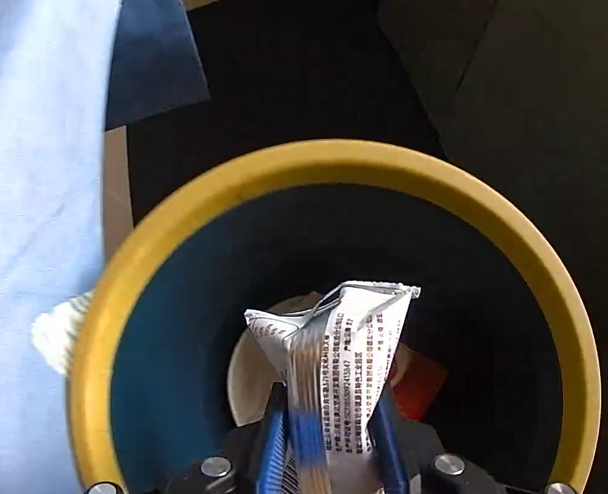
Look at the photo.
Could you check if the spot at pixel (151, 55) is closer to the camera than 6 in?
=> Nope
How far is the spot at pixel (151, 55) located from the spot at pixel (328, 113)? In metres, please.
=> Approximately 0.591 m
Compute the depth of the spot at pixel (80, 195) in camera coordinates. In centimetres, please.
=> Approximately 15.7 cm
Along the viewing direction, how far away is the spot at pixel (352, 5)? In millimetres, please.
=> Approximately 961 mm
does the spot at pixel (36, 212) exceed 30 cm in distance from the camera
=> Nope
